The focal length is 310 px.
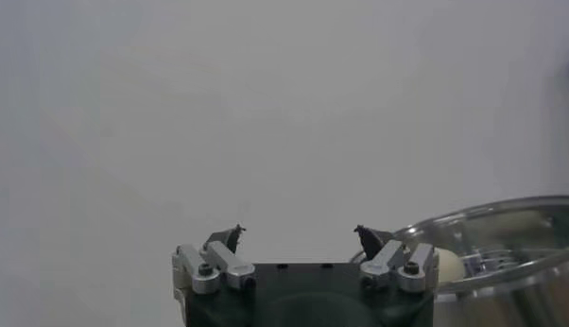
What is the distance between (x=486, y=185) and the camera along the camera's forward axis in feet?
2.584

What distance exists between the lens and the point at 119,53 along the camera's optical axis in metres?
0.674

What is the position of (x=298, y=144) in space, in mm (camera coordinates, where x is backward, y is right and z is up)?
(-722, 32, 45)

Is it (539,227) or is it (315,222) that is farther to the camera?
(315,222)

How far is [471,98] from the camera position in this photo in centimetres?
81.3

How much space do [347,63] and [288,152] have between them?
0.869 feet

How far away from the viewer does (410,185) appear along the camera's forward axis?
29.62 inches

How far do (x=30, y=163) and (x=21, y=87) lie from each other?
16.2 centimetres

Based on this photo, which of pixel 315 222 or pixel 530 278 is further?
pixel 315 222

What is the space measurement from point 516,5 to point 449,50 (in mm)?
272

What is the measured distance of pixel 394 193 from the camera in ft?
2.441

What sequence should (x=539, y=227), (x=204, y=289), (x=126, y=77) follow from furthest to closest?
1. (x=126, y=77)
2. (x=539, y=227)
3. (x=204, y=289)

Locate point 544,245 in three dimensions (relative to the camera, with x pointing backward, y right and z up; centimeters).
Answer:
(-42.0, 35.4, -11.1)

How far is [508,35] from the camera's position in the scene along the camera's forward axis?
85.6 centimetres

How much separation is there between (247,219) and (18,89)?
55.2 centimetres

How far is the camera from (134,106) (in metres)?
0.673

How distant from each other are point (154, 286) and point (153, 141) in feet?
1.015

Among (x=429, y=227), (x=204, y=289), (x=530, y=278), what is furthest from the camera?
(x=429, y=227)

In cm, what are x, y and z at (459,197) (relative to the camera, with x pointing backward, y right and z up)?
(-76.9, 43.5, -8.3)

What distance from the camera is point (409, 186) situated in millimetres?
751

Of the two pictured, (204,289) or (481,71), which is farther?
(481,71)

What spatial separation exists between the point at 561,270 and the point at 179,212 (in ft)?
2.031

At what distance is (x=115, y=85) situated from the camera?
26.34 inches
